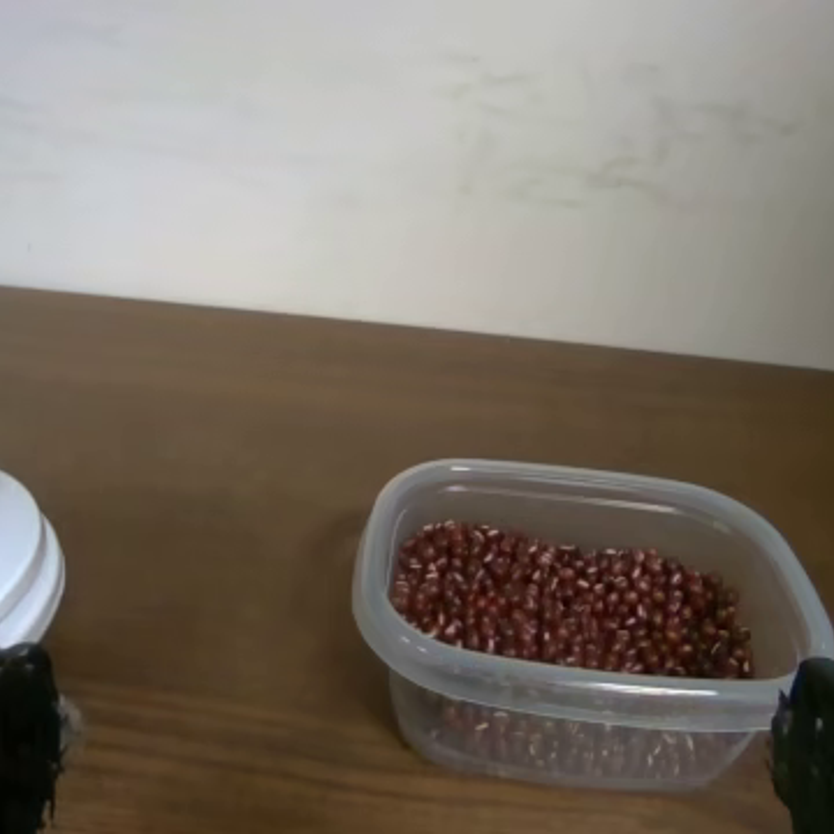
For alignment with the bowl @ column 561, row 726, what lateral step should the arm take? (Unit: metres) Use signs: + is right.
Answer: 0.042
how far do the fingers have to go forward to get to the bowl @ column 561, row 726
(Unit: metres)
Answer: 0.107
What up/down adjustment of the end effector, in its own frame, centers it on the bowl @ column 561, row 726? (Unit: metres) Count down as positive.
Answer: 0.121
